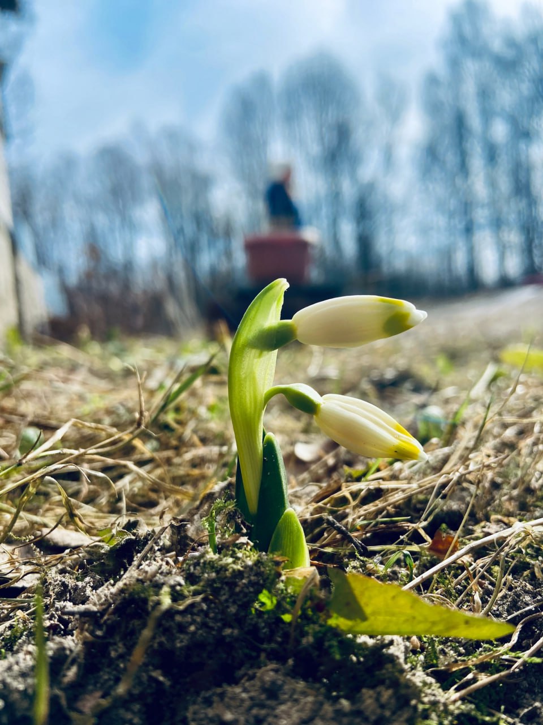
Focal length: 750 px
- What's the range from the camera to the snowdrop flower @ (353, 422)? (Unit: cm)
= 13.2
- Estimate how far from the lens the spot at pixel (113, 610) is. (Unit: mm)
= 127
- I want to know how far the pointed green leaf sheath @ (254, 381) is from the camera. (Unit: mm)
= 135
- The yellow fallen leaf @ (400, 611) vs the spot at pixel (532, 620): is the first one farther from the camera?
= No.
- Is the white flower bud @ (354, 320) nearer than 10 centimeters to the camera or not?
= No.
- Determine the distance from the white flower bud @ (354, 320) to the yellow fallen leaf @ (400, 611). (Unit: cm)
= 4.9
